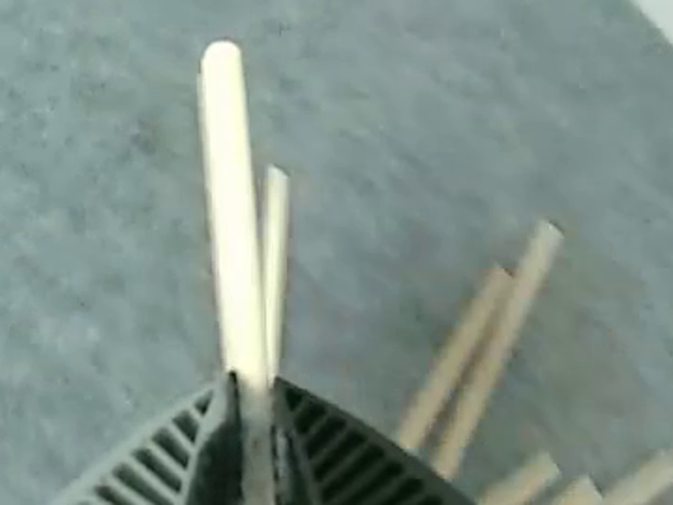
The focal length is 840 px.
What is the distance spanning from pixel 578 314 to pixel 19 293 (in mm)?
219

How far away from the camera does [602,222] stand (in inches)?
14.38

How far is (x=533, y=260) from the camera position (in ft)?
1.152

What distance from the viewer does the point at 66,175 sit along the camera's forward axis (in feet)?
0.973

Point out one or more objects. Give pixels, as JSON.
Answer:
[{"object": "held chopstick", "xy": [227, 205]}]

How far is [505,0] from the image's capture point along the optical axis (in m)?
0.366

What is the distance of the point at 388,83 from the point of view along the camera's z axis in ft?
1.124

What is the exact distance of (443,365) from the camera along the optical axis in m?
0.330

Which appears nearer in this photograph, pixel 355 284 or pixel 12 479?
pixel 12 479

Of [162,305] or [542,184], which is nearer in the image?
[162,305]

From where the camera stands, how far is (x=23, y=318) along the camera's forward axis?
11.17 inches

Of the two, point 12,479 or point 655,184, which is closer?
point 12,479

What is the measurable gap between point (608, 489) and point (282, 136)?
0.636ft

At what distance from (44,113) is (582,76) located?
0.732ft

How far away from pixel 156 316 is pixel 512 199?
154mm

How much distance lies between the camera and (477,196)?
0.348 metres

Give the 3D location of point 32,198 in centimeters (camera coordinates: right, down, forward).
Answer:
(-10.4, -1.8, 29.2)

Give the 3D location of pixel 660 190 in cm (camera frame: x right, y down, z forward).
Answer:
(14.4, -2.7, 37.8)
